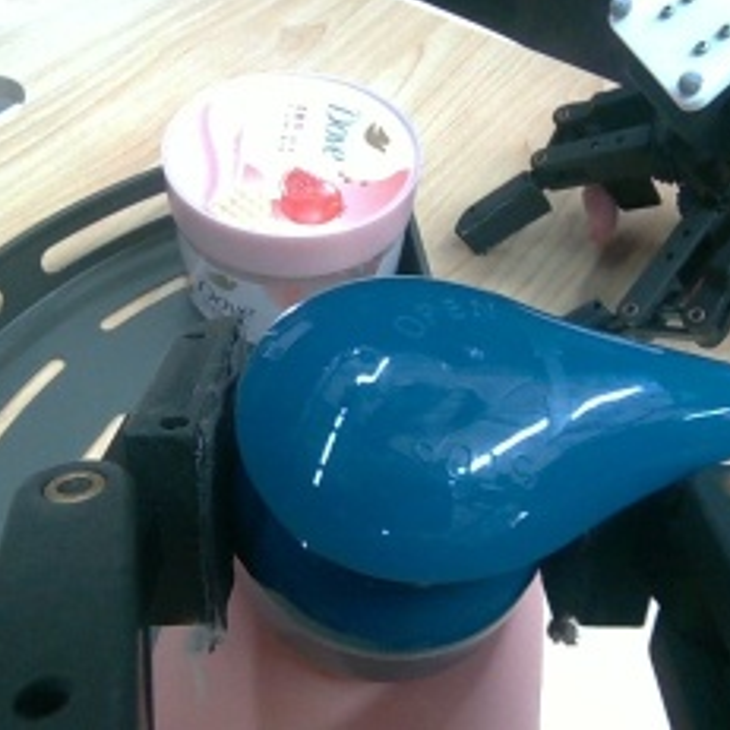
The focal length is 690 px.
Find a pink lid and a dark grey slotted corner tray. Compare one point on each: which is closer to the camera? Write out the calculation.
Pink lid: pixel (289, 150), depth ~ 25.2 cm
Dark grey slotted corner tray: pixel (42, 342), depth ~ 28.4 cm
Compare the depths: 25.2 < 28.4
Answer: pink lid
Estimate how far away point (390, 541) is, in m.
0.069
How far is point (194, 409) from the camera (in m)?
0.080
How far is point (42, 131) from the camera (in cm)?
36.9
